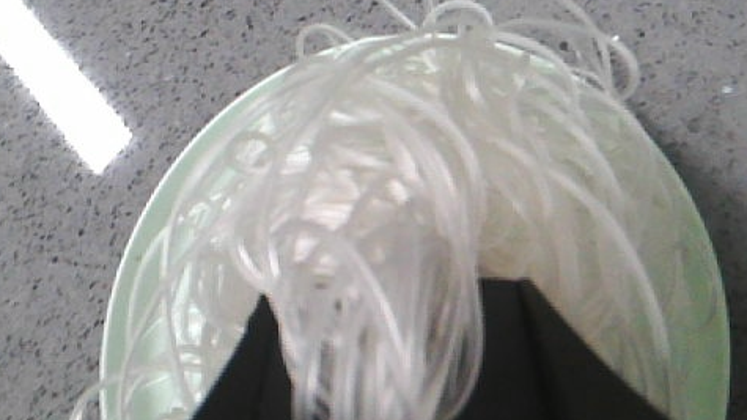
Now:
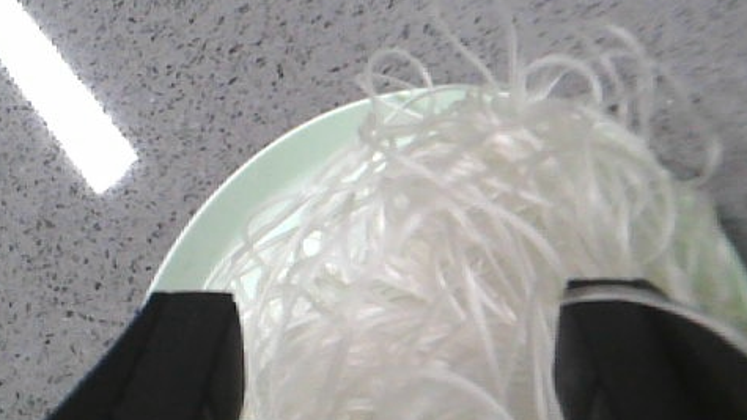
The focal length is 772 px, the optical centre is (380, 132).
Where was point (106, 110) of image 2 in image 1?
[83, 67]
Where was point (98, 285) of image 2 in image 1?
[81, 231]
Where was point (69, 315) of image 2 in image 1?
[55, 261]
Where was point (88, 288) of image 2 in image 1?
[72, 235]
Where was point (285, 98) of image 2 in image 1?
[255, 48]
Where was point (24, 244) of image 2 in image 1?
[10, 196]
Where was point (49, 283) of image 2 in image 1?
[35, 232]
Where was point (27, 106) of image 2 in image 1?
[8, 65]
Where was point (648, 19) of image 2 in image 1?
out of view
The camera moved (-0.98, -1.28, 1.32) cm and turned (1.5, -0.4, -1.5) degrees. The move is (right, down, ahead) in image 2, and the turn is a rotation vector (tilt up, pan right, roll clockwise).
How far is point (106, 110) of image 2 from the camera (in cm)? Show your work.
Same point in image 1: (83, 67)
Lens distortion: small
Without the rotation = (83, 67) rotated by (-1.5, 0.4, 1.5) degrees = (91, 80)
Shift in y = 80 - 110 = -30 px
Pixels from centre = 80 - 132 = -52 px
Depth = (focal length * move down - pixels from centre * move ahead) / shift = (772 * (-1.28) - (-52) * 1.32) / (-30) = (-988.16 - (-68.64)) / (-30) = -919.52 / (-30) = 30.7 cm
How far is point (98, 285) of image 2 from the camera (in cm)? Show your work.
Same point in image 1: (81, 231)
Lens distortion: small
Without the rotation = (81, 231) rotated by (-1.5, 0.4, 1.5) degrees = (83, 244)
Shift in y = 244 - 285 = -41 px
Pixels from centre = 244 - 132 = 112 px
Depth = (focal length * move down - pixels from centre * move ahead) / shift = (772 * (-1.28) - 112 * 1.32) / (-41) = (-988.16 - 147.84) / (-41) = -1136 / (-41) = 27.7 cm
